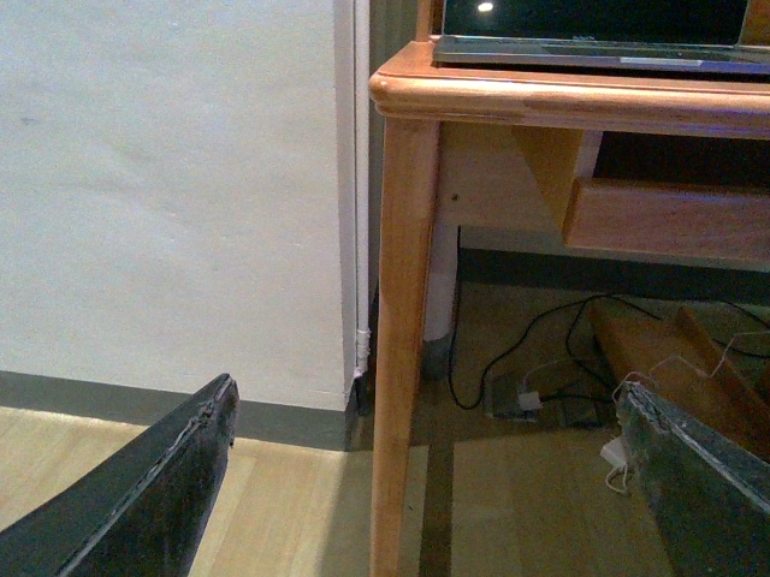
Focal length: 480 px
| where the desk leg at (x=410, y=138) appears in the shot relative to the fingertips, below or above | Above. |
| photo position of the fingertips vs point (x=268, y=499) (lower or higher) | Higher. |
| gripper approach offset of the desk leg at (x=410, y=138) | 261 mm. |
